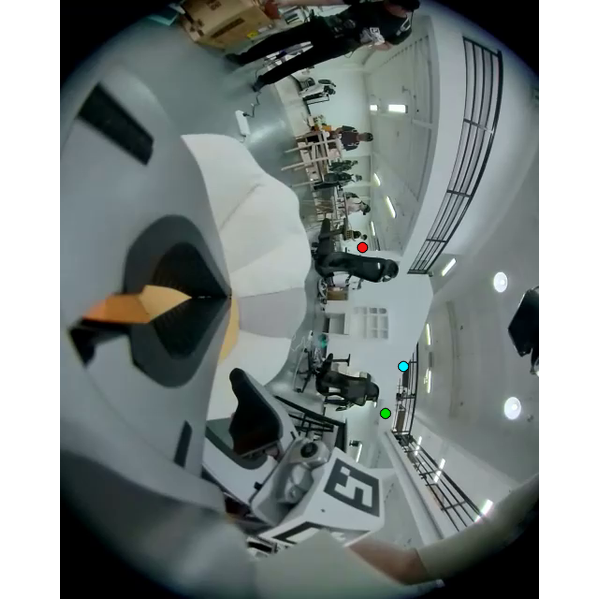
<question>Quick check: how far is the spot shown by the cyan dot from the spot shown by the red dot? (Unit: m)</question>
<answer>Best guess: 5.62 m.</answer>
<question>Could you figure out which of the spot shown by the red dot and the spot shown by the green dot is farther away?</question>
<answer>the spot shown by the red dot</answer>
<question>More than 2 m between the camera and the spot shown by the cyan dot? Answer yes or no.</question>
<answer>Yes.</answer>
